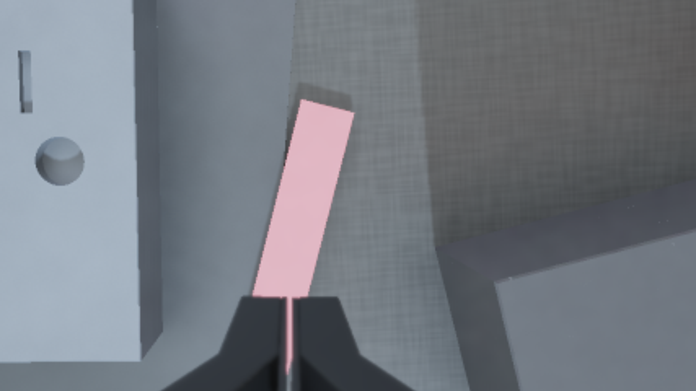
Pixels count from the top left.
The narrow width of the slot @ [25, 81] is 0.5cm.
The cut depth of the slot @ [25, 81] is 0.3cm.
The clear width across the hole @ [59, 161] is 1.9cm.
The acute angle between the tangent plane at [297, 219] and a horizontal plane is 0°.
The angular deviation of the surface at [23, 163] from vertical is 90°.
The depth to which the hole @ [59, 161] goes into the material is 0.7cm.
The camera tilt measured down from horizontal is 84°.
